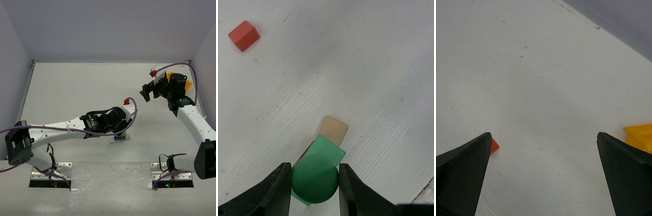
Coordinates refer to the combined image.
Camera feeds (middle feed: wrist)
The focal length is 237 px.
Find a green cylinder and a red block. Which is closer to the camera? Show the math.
Green cylinder: at (315, 181), depth: about 13.7 cm
Red block: at (244, 36), depth: about 27.2 cm
Comparison: 13.7 < 27.2
Closer: green cylinder
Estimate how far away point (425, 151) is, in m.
0.310
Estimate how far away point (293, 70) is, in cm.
29.8
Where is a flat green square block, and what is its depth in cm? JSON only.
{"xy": [326, 150], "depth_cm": 21.1}
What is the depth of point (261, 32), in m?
0.295
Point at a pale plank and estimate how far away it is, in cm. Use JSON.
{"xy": [333, 129], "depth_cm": 29.4}
